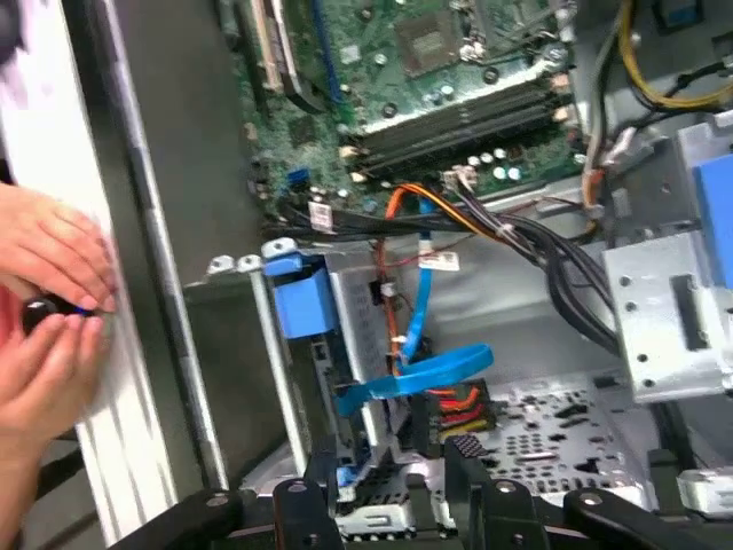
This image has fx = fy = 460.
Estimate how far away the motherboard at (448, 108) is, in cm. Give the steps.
Real size ~ 25.4 cm
Opposite edges: (242, 108), (574, 108)
Size in the image = 574 - 242 = 332 px
Distance from the camera = focal length * real size / size in the image = 460 * 25.4 / 332 = 35.2 cm
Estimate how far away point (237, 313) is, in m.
0.313
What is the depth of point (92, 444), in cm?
48.2
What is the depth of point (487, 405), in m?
0.211
